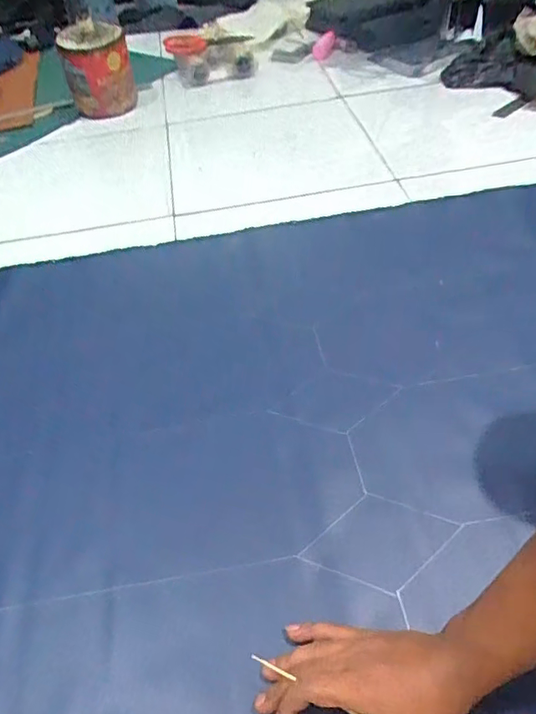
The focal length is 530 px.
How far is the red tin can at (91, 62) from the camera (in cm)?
113.0
